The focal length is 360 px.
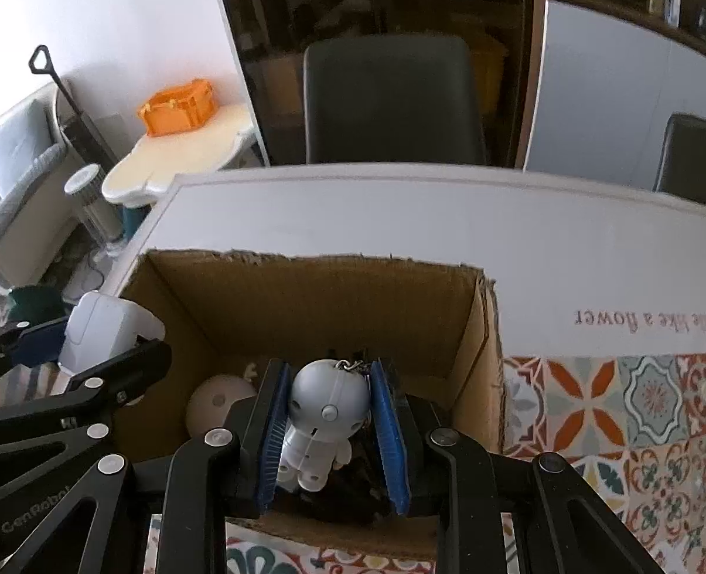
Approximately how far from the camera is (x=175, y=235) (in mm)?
473

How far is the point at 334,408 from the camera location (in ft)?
0.335

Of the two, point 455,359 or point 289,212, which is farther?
point 289,212

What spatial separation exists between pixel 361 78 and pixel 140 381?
29.18 inches

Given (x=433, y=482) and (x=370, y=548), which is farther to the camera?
(x=370, y=548)

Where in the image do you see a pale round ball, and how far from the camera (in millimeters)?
(218, 405), 267 millimeters

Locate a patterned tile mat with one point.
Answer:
[646, 430]

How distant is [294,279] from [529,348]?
9.36 inches

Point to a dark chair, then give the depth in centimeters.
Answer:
(391, 100), 69.7 centimeters

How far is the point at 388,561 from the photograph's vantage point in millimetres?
221

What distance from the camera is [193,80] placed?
49.58 inches

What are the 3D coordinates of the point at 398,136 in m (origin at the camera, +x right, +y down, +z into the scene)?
(0.102, -0.327, 0.738)

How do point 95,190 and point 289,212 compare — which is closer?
point 289,212

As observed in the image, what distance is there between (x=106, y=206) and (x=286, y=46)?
3.157 ft

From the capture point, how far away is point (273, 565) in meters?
0.222

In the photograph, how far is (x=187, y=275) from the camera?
238 mm

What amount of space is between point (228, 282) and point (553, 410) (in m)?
0.294

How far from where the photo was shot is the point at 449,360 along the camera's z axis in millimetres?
273

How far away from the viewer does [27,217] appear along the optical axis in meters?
1.170

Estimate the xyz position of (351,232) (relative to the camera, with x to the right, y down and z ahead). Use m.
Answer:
(-0.001, -0.066, 0.437)
